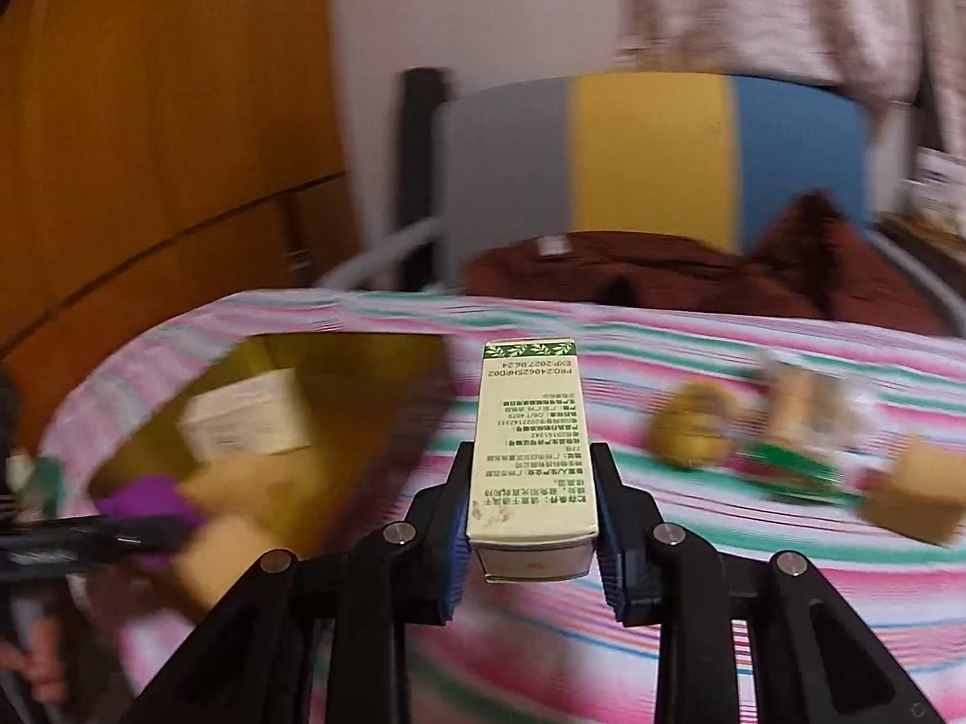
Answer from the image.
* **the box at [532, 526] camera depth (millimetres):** 86
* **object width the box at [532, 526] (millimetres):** 29
